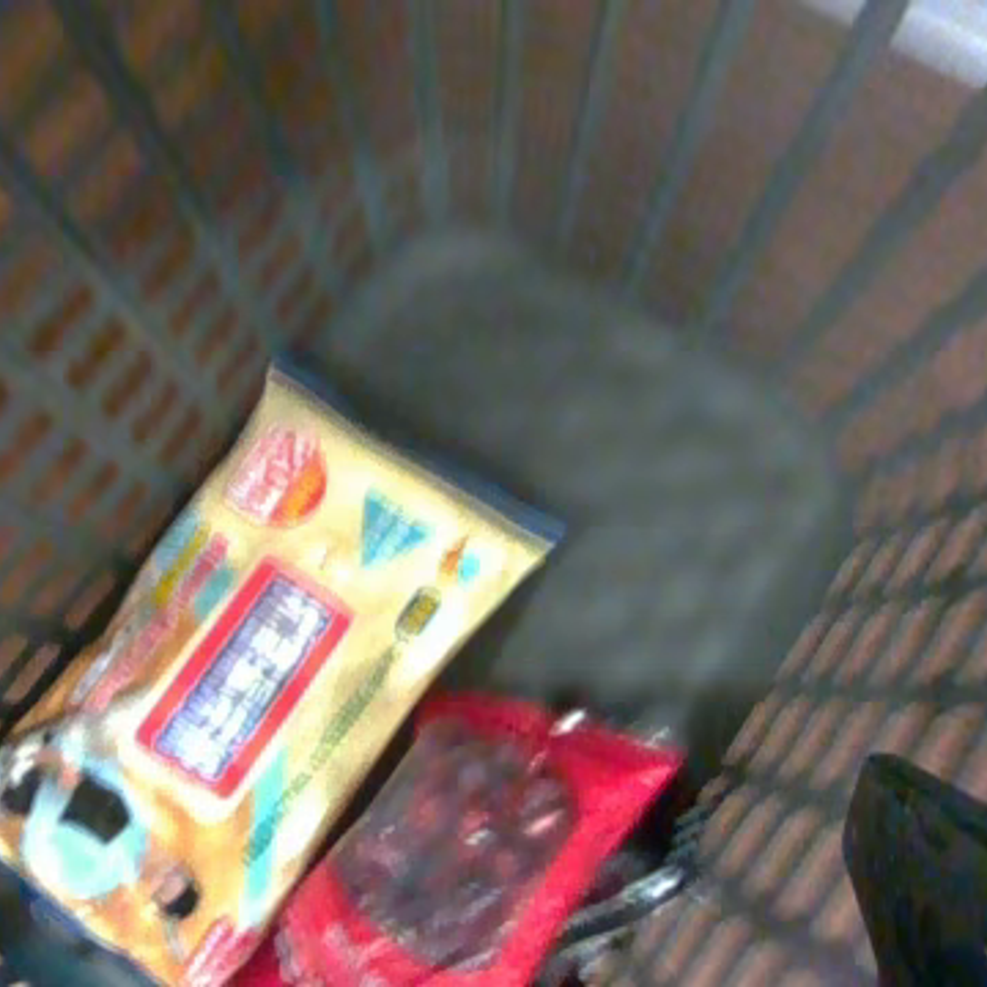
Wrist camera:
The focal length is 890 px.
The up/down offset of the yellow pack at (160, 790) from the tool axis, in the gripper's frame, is 16.6 cm down.
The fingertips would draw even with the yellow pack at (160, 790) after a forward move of 17.1 cm.
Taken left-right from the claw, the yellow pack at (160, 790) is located 9.3 cm left.
